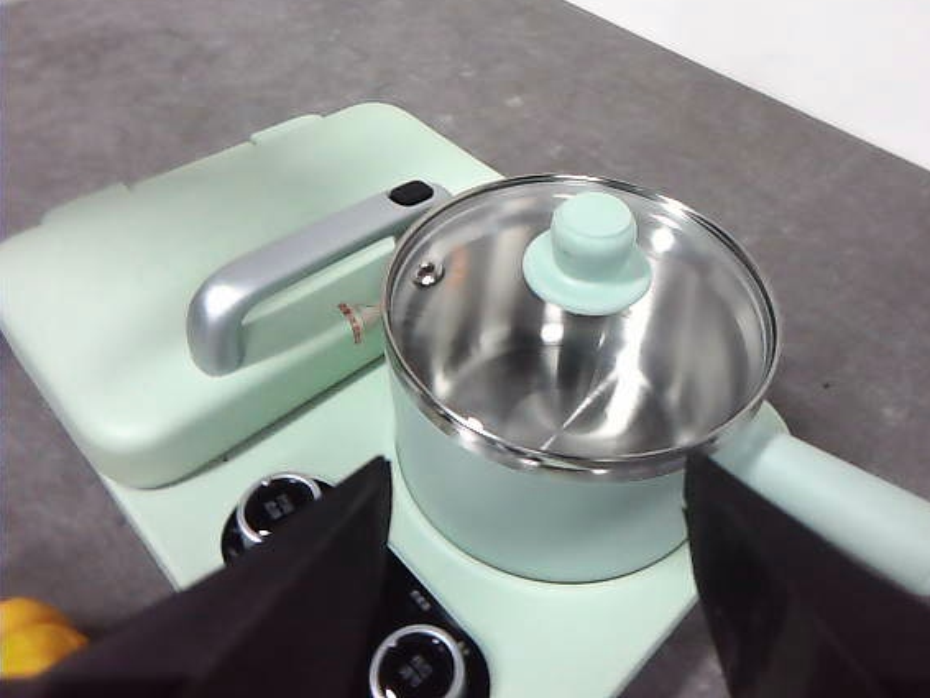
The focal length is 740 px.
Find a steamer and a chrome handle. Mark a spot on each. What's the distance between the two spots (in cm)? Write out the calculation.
Steamer: at (539, 509), depth ≈ 26.6 cm
Chrome handle: at (286, 275), depth ≈ 32.2 cm
Offset in the image plane ≈ 14.0 cm
Depth offset = 32.2 - 26.6 = 5.6 cm
Straight-line distance = √(offset in the image plane² + depth offset²) = √(14.0² + 5.6²) = 15.1 cm
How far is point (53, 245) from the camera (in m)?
0.372
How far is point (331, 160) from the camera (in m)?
0.445
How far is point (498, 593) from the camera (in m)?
0.299
